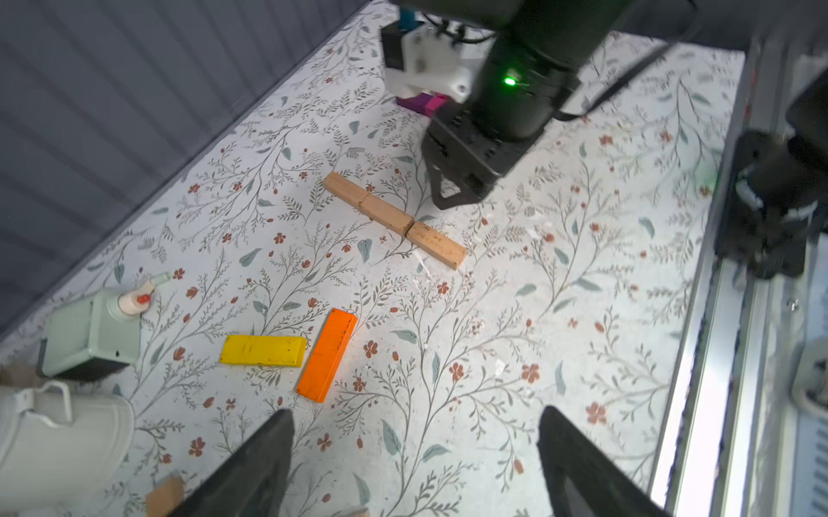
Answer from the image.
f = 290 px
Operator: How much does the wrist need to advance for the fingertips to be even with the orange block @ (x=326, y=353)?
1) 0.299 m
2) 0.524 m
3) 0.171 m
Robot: 3) 0.171 m
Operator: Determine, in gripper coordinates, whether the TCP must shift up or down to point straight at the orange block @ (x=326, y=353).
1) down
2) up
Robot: 1) down
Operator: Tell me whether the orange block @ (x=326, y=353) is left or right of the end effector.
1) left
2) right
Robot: 1) left
